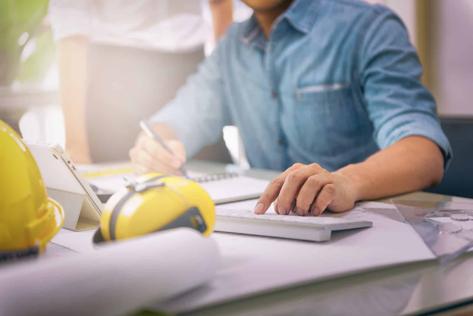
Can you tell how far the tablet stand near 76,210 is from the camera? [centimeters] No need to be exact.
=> 105 cm
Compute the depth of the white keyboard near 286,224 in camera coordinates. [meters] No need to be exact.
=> 0.96 m
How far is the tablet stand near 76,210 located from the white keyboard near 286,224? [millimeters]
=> 328 mm
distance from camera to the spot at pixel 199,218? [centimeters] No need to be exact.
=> 88 cm
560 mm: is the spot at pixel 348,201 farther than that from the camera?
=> yes
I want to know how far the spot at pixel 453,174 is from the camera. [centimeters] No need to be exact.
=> 155 cm
